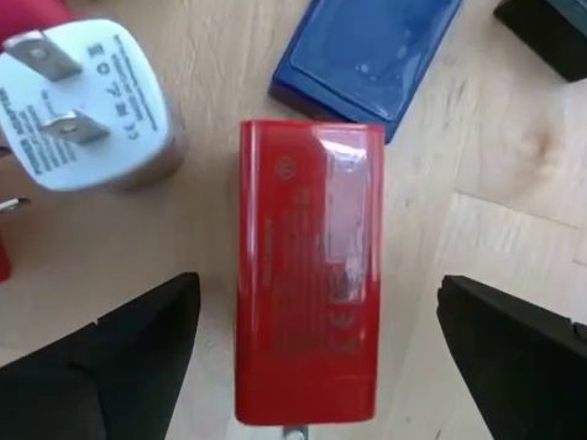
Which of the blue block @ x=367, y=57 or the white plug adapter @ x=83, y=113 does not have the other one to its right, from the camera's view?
The blue block.

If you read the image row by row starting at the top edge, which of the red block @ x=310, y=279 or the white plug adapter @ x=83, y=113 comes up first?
The white plug adapter.

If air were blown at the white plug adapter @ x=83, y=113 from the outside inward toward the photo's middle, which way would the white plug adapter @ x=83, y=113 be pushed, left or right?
Right.

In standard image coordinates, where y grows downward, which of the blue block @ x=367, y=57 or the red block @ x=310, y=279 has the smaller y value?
The blue block.

